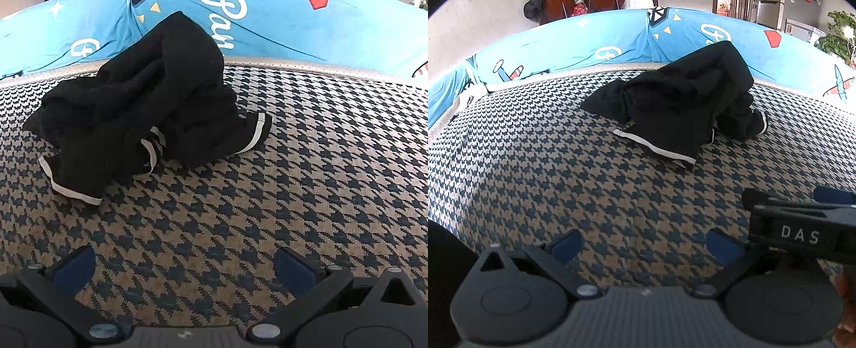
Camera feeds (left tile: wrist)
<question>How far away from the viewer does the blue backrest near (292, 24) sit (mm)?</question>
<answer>433 mm</answer>
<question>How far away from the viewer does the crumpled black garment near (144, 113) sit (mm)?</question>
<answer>232 mm</answer>
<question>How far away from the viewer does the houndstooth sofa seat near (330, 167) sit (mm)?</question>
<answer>268 mm</answer>
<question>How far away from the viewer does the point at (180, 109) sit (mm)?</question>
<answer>257 mm</answer>
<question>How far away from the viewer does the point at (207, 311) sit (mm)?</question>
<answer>163 mm</answer>
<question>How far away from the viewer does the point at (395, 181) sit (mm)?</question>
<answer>249 mm</answer>
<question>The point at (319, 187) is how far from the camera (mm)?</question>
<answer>249 mm</answer>
